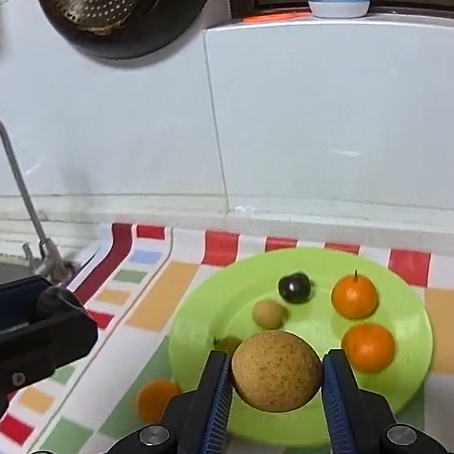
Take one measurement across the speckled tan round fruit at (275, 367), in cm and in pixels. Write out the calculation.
Physical span ≈ 2.6 cm
Edge pixels: (274, 329), (278, 413)
Span in the image = √((278 - 274)² + (413 - 329)²) = 84 px
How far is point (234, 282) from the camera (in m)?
0.380
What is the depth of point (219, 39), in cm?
33.1
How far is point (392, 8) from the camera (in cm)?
32.9
